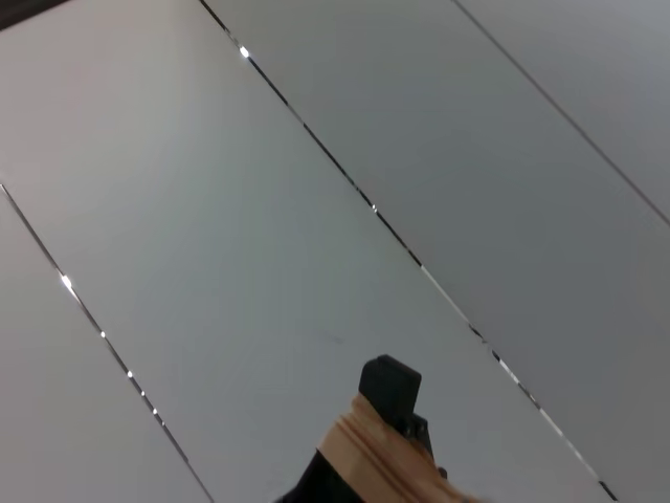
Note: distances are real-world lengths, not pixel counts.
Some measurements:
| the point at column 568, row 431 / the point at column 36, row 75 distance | 0.864 metres |
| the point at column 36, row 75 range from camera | 0.909 metres |
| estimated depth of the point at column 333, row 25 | 0.901 metres |
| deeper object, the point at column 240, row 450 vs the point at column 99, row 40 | The point at column 99, row 40 |
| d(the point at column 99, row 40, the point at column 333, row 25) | 0.346 metres |
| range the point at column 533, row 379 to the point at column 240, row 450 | 0.372 metres |
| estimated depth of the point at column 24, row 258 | 0.809 metres |
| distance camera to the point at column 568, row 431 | 0.792 metres |
